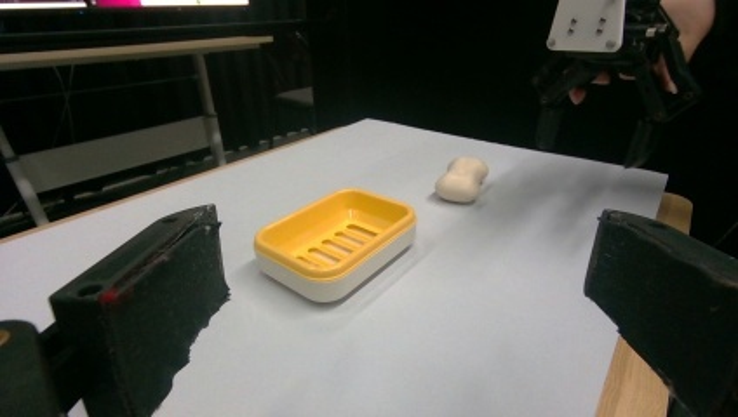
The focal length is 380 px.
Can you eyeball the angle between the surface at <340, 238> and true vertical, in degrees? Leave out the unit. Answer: 90
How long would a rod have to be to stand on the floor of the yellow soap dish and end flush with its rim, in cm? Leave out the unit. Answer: 2.6
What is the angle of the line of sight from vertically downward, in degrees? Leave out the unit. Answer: 63
